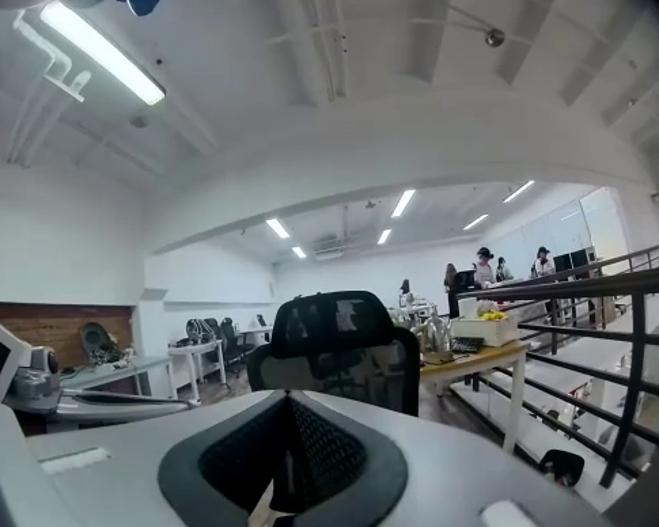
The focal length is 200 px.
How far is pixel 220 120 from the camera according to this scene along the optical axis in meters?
2.06

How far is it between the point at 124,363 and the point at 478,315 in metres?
2.81

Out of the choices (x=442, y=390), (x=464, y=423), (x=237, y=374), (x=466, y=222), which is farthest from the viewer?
(x=466, y=222)

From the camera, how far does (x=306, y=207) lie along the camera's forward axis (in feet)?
7.11

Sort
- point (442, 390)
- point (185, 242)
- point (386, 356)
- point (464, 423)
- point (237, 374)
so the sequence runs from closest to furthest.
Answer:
point (386, 356) < point (464, 423) < point (442, 390) < point (185, 242) < point (237, 374)

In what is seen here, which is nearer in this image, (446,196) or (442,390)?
(442,390)

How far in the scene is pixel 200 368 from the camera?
9.426ft

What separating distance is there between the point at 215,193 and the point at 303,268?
3.48 metres

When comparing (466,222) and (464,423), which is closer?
(464,423)

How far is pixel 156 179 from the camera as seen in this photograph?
2.32 m

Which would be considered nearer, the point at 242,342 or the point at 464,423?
the point at 464,423

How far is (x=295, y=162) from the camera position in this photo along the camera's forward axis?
2.16 metres

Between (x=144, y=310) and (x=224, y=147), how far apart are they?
7.885 ft

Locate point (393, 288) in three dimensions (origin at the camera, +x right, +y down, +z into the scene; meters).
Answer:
(1.621, 0.613, 5.179)

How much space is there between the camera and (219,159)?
226.3 centimetres

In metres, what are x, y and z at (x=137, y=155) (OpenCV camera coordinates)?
(-2.346, -1.498, 1.822)

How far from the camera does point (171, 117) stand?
1.58 m

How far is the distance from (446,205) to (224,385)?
20.672ft

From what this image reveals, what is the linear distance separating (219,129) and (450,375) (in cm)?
322.8

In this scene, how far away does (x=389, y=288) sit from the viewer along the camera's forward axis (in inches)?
203.94

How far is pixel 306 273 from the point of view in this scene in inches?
213.65

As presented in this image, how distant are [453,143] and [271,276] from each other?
5.17 m

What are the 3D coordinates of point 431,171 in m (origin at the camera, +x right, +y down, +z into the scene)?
(1.072, -0.958, 2.044)
